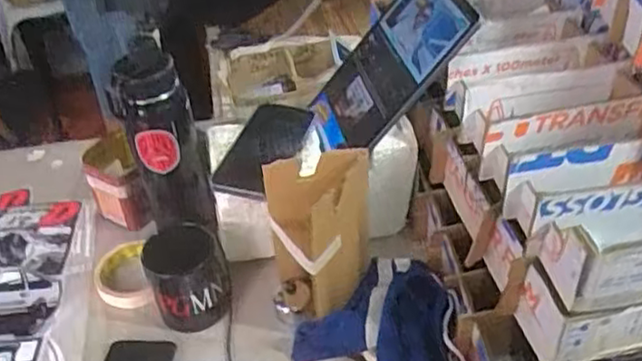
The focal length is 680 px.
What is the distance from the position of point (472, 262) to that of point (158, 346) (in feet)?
1.232

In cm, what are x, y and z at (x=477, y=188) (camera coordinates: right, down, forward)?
(16.7, 0.8, 72.7)

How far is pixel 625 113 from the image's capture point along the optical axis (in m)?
0.680

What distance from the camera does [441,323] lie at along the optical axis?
0.728 meters

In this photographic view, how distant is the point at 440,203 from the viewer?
33.35 inches

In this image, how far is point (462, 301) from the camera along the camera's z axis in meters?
0.727

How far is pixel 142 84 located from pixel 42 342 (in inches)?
13.05

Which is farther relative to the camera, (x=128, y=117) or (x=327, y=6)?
(x=327, y=6)

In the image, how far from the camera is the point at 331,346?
74.9cm

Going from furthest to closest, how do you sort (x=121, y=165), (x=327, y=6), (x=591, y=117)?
(x=327, y=6) → (x=121, y=165) → (x=591, y=117)

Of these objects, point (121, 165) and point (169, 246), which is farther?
point (121, 165)

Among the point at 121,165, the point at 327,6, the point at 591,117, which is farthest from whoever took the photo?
the point at 327,6

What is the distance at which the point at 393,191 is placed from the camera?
0.845 meters

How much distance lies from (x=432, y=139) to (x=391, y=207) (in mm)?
101

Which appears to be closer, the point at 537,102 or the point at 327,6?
the point at 537,102

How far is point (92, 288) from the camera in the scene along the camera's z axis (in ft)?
2.783

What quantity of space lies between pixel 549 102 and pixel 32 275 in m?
0.688

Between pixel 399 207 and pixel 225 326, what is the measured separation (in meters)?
0.261

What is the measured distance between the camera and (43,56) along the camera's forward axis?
8.939ft

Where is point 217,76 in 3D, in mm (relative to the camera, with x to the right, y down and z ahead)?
(-192, -192, 1258)

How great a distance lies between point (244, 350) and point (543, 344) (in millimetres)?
337

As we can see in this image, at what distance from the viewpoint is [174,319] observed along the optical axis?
2.611 ft

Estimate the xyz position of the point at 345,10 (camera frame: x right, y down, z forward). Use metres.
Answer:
(0.058, -0.396, 1.585)
